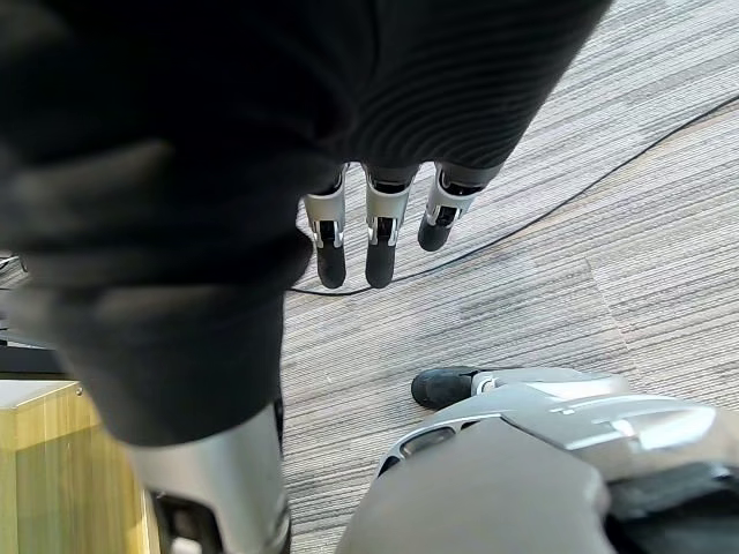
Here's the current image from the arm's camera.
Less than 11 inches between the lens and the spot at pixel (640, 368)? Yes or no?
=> No.
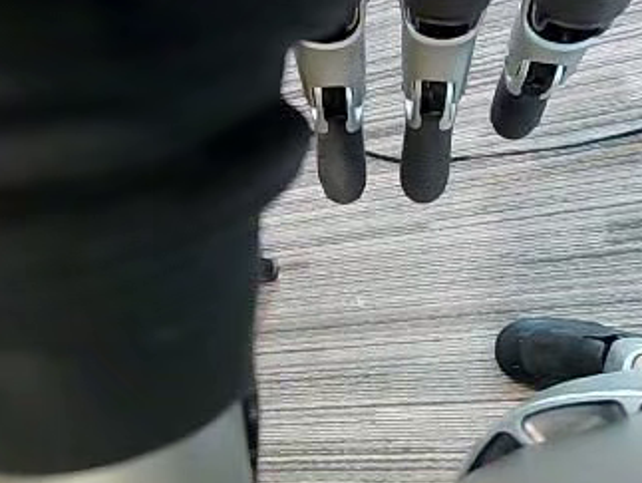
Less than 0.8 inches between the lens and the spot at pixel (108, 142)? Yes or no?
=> No.
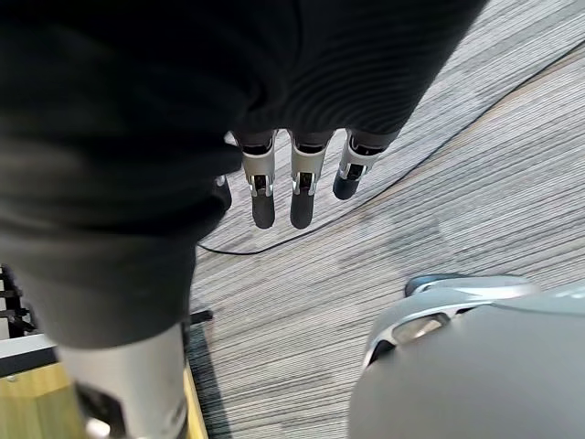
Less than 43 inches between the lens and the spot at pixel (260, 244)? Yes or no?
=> Yes.
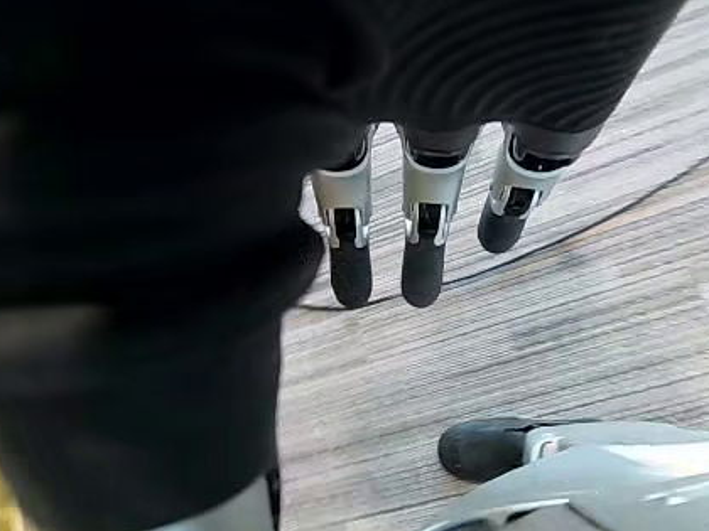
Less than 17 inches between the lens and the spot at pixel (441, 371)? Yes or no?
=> No.
